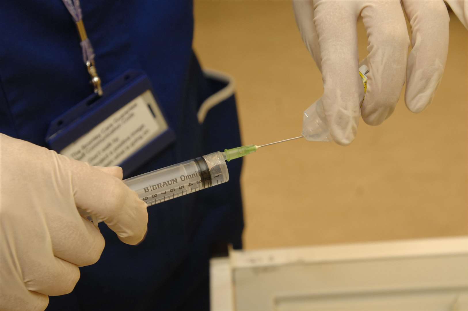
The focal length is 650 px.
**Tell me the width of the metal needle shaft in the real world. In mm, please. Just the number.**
1

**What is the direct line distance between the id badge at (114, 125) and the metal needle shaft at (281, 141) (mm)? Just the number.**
108

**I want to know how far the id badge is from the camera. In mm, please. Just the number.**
419

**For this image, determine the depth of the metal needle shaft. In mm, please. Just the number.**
409

